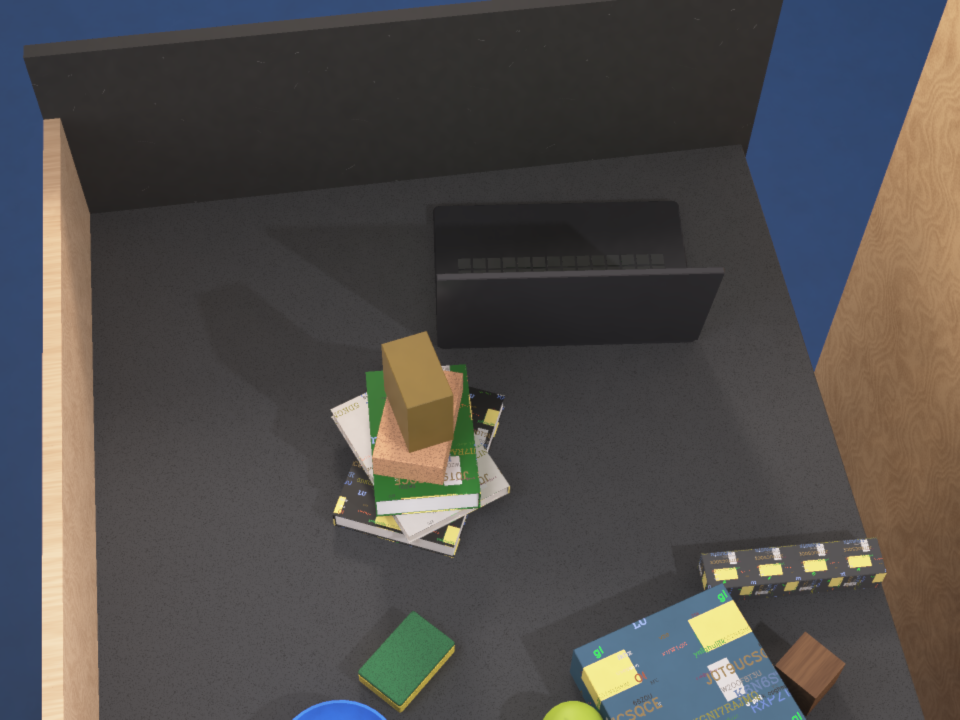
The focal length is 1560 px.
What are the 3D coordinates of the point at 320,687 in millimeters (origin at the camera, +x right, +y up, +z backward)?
(-172, -354, -1682)

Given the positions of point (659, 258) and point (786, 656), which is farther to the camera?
point (659, 258)

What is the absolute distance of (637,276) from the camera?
5.720 ft

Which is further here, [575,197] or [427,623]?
[575,197]

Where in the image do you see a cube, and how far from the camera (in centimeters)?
(808, 672), 164.4 centimeters

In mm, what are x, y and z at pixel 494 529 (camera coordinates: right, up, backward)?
(17, -195, -1790)

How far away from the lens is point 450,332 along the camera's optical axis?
187.6 cm

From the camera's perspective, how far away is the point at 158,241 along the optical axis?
2010 mm

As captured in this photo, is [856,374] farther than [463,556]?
Yes

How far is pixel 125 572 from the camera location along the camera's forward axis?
69.03 inches

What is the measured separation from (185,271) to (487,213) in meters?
0.395

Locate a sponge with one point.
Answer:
(406, 661)

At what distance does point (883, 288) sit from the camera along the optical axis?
2316 millimetres

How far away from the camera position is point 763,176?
309.0cm

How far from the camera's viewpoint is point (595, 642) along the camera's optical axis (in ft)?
5.409

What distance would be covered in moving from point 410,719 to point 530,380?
452 mm

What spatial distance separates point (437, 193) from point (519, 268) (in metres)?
0.169

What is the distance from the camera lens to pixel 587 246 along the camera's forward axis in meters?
2.001

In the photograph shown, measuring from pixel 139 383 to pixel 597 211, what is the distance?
625 millimetres
